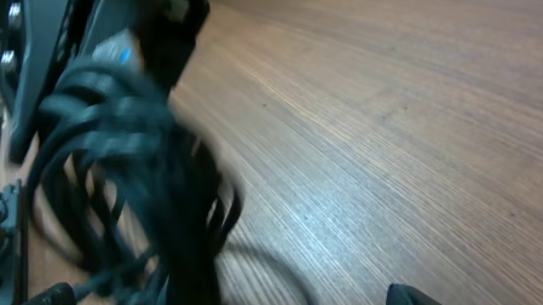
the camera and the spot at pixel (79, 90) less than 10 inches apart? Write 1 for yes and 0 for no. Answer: 1
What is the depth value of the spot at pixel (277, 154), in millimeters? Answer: 429 millimeters
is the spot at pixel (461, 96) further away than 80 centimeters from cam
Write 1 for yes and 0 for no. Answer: 0
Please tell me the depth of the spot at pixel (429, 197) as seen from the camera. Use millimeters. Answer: 335 millimeters
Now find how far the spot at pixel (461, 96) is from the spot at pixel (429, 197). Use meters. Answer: 0.14 meters
